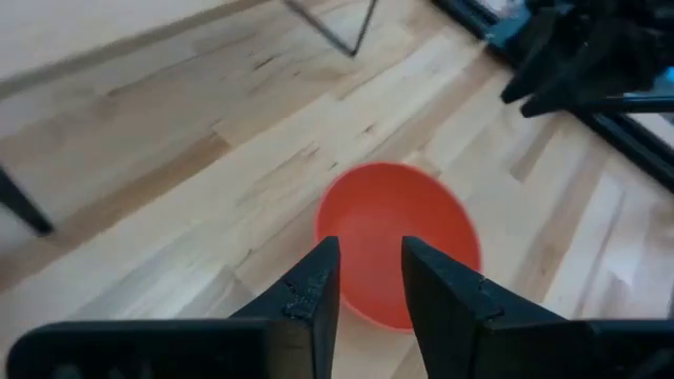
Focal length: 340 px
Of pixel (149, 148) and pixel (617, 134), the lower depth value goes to pixel (149, 148).
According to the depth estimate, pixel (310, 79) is 17.7 inches from the camera.
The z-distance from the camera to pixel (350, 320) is 12.4 inches.
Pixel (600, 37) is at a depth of 9.0 inches.
